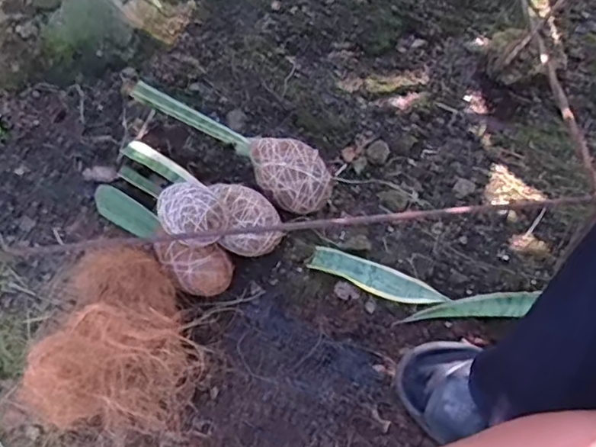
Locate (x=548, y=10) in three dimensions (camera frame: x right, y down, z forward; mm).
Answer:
(400, -340, 919)

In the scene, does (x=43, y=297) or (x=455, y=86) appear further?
(x=455, y=86)

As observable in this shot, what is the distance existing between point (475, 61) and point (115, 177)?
543mm

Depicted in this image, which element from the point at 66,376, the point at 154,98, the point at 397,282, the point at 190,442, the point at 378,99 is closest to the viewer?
the point at 66,376

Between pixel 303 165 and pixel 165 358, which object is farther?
pixel 303 165

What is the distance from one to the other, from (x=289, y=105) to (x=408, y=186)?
21.4 cm

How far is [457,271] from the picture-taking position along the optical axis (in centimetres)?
69.1

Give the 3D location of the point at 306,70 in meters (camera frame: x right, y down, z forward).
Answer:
(0.013, -0.230, 0.868)

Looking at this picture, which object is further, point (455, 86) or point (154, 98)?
point (455, 86)

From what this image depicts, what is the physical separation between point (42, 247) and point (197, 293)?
23.3cm

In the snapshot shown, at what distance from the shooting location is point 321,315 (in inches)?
26.64

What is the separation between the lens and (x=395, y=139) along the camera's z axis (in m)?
0.787

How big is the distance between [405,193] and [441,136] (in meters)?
0.115

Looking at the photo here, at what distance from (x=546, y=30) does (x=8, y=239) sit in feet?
2.771

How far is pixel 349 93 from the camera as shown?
84.7cm

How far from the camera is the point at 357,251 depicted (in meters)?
0.705

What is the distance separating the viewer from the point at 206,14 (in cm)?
95.2

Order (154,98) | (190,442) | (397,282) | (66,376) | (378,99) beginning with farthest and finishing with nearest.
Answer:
(378,99), (154,98), (397,282), (190,442), (66,376)

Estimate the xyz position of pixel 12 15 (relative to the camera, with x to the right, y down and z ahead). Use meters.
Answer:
(-0.446, -0.324, 0.899)

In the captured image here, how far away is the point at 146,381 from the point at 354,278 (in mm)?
262

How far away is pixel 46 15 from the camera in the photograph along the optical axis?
2.924 ft

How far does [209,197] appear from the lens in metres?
0.622

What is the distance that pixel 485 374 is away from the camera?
51.2 cm
